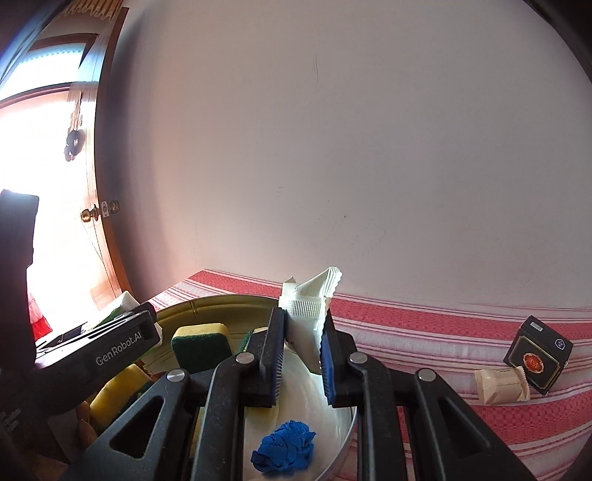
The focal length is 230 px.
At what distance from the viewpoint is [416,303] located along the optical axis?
0.365 metres

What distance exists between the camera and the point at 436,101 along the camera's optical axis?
0.787 ft

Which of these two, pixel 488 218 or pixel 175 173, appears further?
pixel 175 173

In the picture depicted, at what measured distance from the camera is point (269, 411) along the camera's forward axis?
0.634 feet

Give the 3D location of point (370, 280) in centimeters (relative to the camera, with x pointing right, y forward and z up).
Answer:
(12.9, 39.3, -4.8)

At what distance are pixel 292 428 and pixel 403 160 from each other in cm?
36.1

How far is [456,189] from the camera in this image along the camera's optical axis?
27.7 centimetres

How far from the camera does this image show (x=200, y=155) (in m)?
0.455

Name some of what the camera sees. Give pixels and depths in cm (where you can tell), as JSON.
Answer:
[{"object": "crumpled blue ball", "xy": [285, 446], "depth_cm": 13.7}, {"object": "small beige sachet", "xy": [501, 385]}, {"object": "black box", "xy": [537, 357]}, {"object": "white sachet", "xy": [309, 314], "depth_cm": 11.2}]

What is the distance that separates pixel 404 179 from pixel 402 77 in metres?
0.170

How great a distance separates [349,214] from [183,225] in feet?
1.407

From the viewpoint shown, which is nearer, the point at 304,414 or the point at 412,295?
the point at 304,414

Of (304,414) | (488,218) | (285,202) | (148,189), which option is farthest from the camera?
(148,189)

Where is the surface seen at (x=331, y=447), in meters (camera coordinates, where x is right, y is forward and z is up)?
(0.030, 0.148, -0.171)

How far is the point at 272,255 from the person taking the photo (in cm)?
46.3

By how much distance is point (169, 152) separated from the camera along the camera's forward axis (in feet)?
1.620

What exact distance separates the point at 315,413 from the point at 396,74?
0.459 metres

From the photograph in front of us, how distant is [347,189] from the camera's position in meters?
0.355
